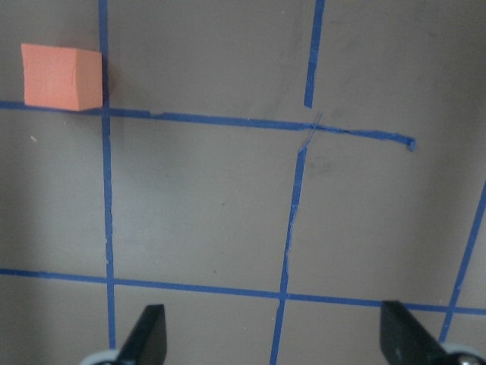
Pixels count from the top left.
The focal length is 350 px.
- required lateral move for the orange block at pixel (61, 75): left
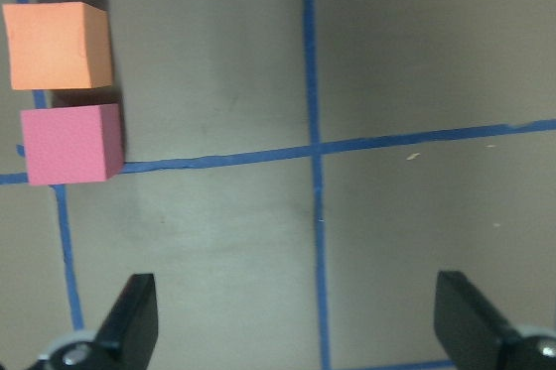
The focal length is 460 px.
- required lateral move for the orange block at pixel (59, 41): left
